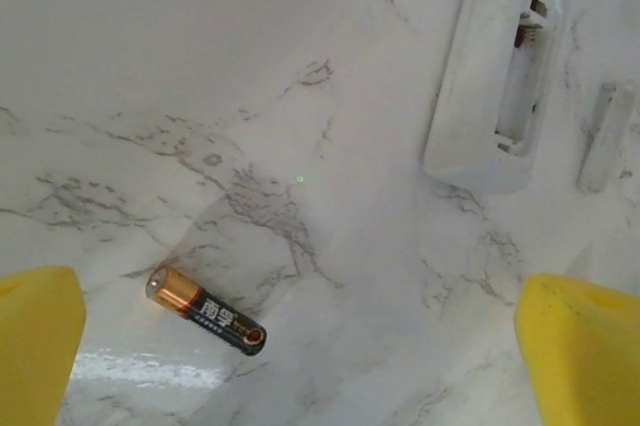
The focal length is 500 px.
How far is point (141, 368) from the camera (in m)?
0.146
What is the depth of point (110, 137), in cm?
13.2
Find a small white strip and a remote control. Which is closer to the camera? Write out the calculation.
Small white strip: pixel (607, 137), depth ≈ 25.4 cm
Remote control: pixel (509, 32), depth ≈ 17.9 cm
Compare the depths: 17.9 < 25.4
Answer: remote control
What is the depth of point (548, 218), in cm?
24.9
